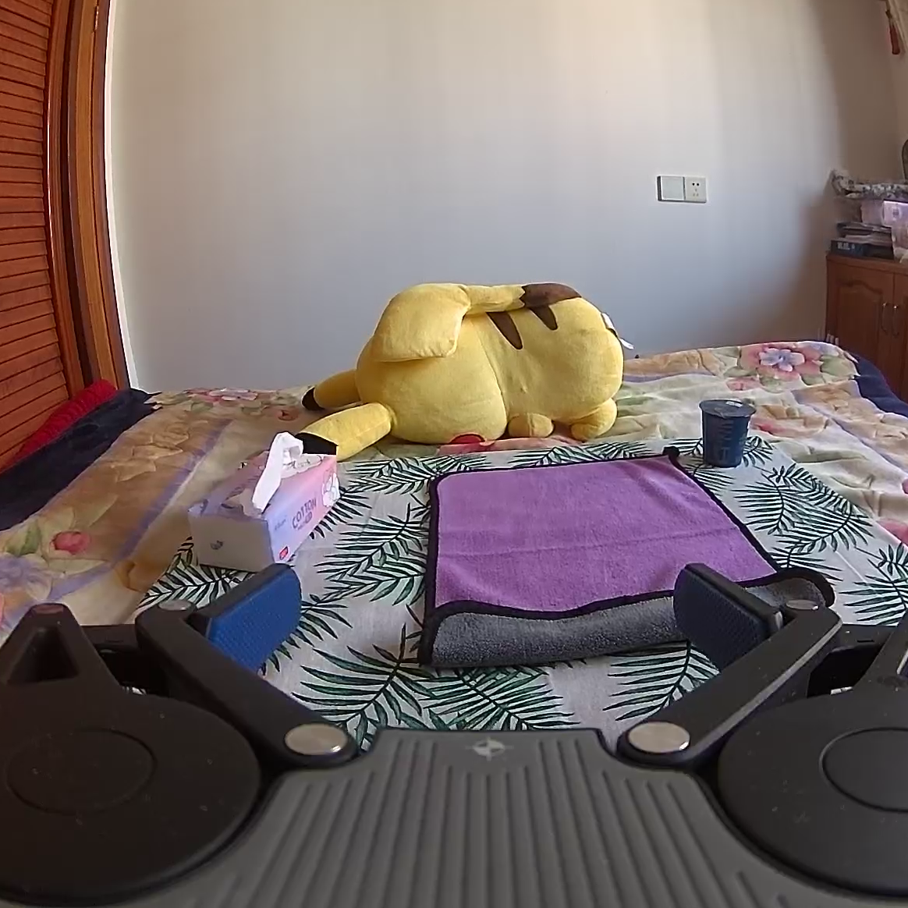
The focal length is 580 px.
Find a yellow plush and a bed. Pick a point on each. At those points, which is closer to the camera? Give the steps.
Yellow plush: at (487, 374), depth ≈ 75.6 cm
Bed: at (877, 455), depth ≈ 65.0 cm
Depths: 65.0 < 75.6
Closer to the camera: bed
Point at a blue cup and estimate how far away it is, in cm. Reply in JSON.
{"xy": [726, 432], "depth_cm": 59.8}
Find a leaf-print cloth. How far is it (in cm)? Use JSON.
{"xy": [370, 550], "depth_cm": 47.6}
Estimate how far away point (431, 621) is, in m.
0.344
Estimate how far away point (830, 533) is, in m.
0.455
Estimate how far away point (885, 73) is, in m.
1.447
